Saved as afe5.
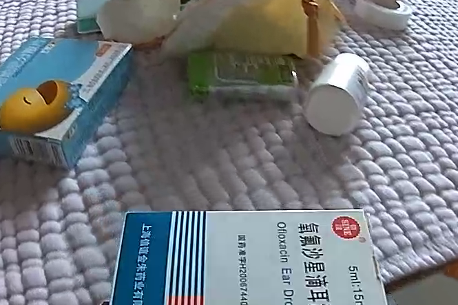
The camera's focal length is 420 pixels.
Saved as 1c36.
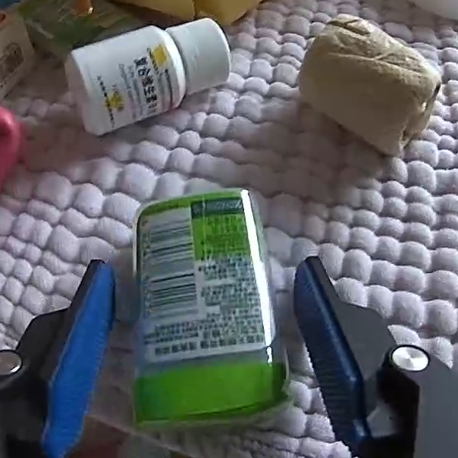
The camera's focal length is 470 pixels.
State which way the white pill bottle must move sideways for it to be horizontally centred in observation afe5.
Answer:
left
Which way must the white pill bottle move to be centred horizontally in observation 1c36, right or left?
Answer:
right
